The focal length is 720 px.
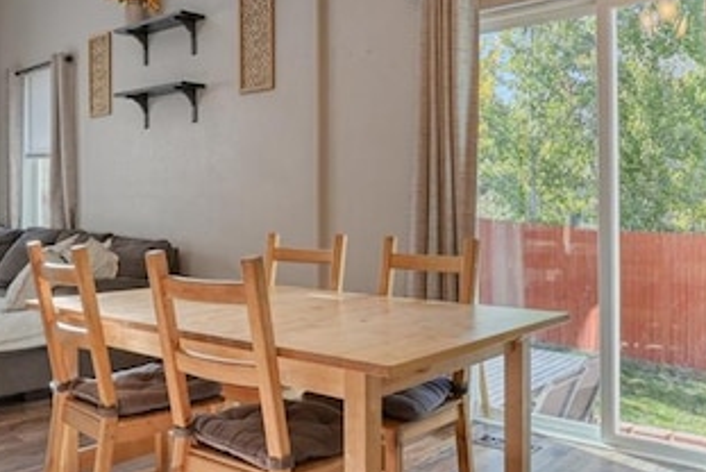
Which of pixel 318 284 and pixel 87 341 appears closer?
pixel 87 341

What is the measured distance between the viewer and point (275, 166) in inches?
170

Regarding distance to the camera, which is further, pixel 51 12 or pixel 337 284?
pixel 51 12

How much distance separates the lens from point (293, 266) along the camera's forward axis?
14.0ft

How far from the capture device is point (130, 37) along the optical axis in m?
5.30

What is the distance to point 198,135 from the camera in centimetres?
482

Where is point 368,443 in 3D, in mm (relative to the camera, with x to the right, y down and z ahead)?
(33, 457, 1636)

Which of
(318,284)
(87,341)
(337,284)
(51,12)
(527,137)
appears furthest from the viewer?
(51,12)

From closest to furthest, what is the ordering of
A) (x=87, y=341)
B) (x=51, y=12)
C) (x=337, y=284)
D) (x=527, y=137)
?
(x=87, y=341) < (x=337, y=284) < (x=527, y=137) < (x=51, y=12)

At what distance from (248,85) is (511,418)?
2.92 meters

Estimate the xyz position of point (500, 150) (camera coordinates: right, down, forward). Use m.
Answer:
(0.72, -0.43, 3.53)

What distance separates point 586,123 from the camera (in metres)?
3.24

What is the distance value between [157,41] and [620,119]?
3.36 metres

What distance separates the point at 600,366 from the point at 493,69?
1.48 m

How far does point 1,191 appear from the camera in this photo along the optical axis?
265 inches

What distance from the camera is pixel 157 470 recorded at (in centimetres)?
249

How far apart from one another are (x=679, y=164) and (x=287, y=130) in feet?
7.11

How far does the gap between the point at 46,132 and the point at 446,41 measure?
4.32 metres

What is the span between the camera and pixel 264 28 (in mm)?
4315

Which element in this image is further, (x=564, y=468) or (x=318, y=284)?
(x=318, y=284)

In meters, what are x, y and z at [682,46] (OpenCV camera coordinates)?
(1.35, -0.79, 2.96)

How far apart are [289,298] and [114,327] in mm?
627

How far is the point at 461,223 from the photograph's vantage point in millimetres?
3443
